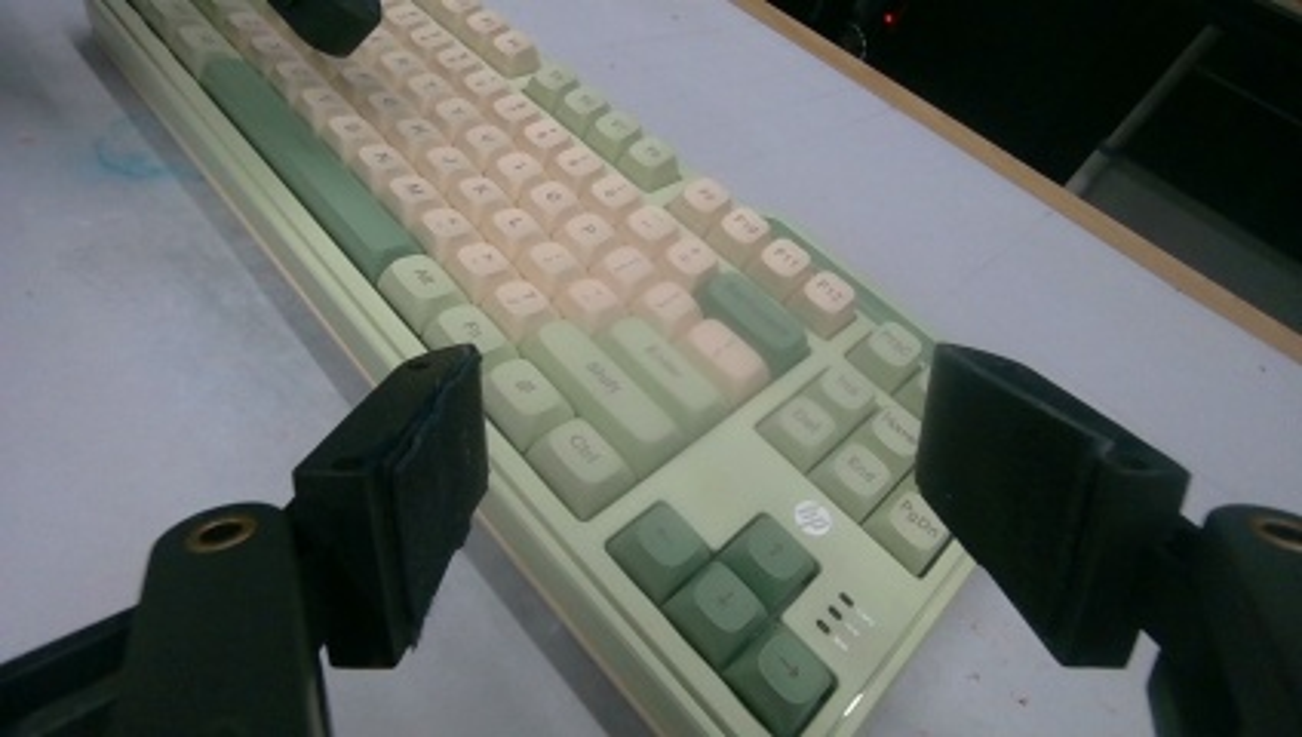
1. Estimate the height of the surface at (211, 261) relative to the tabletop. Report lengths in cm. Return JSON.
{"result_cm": 0.0}
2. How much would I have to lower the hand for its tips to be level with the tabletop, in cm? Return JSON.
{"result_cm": 8.1}
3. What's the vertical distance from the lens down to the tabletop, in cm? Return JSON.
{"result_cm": 16.4}
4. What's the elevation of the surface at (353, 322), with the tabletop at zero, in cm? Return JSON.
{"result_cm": 1.9}
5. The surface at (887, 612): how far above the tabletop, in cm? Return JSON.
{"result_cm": 2.5}
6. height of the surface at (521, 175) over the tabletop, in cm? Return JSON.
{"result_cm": 3.1}
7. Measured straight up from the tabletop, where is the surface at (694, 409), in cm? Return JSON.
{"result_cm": 3.0}
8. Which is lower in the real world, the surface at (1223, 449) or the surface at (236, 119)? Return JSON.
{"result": "surface at (1223, 449)"}
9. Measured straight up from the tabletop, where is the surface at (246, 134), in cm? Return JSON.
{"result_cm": 2.1}
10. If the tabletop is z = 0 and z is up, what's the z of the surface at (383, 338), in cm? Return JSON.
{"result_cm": 2.0}
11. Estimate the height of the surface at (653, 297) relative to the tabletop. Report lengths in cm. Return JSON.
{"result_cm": 3.1}
